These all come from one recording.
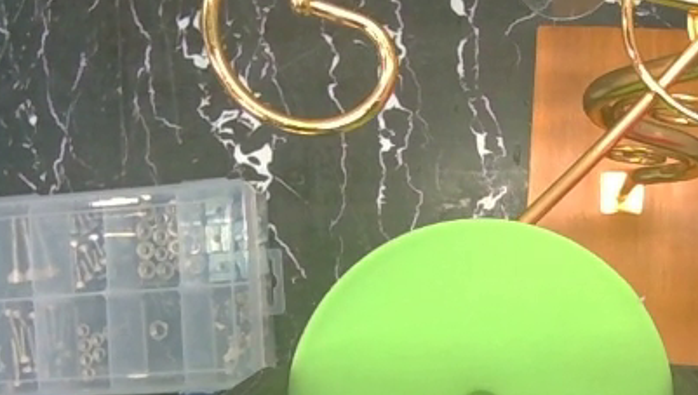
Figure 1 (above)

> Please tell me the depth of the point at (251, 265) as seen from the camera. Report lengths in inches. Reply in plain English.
The camera's distance to the point at (251, 265) comes out to 19.9 inches.
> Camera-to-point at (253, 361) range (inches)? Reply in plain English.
In camera coordinates, the point at (253, 361) has a depth of 19.5 inches.
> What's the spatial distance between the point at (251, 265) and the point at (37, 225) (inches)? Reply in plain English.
A straight line from the point at (251, 265) to the point at (37, 225) would be 5.8 inches long.
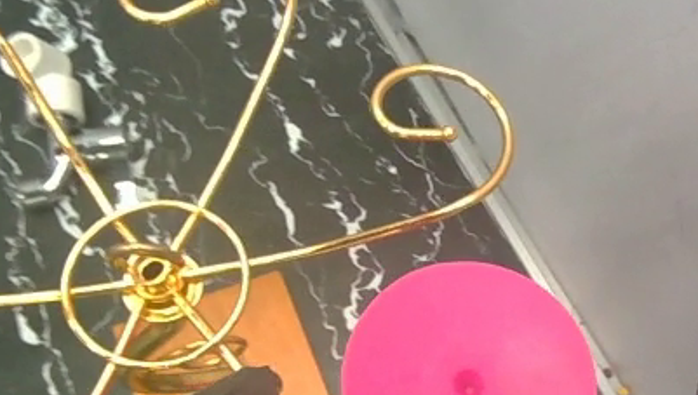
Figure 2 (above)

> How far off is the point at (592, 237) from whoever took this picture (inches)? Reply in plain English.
The point at (592, 237) lies at roughly 20.5 inches from the camera.
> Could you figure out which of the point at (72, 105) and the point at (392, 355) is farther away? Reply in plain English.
Comparing how far the point at (72, 105) and the point at (392, 355) are from the camera, the farther is the point at (72, 105).
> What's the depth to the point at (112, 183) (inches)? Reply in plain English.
Seen from the camera, the point at (112, 183) lies at a depth of 24.4 inches.
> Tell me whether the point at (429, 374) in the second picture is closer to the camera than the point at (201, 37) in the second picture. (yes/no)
Yes.
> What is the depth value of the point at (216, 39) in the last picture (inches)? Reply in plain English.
The distance between the lens and the point at (216, 39) in the last picture is 26.9 inches.
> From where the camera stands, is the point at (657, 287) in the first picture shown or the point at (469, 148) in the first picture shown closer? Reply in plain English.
Between the point at (657, 287) in the first picture shown and the point at (469, 148) in the first picture shown, the one more in the foreground is the point at (657, 287) in the first picture shown.
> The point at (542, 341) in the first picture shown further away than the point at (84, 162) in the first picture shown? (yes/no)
No.
